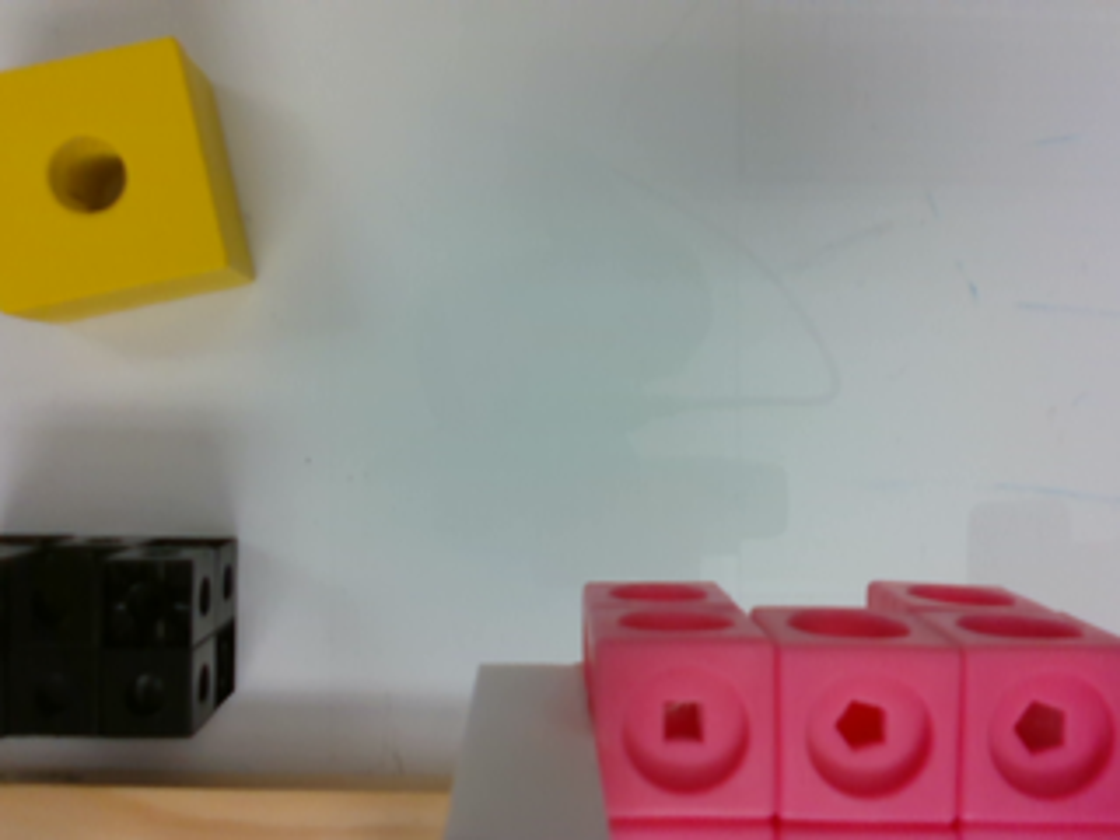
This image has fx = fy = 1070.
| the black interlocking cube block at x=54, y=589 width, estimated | 1.7 centimetres |
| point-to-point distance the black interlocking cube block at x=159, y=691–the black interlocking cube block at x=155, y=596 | 2.0 centimetres |
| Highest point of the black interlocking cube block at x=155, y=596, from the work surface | 3.5 centimetres |
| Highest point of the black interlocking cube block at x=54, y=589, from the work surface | 3.5 centimetres |
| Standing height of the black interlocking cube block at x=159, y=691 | 3.6 centimetres |
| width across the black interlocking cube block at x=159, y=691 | 2.4 centimetres |
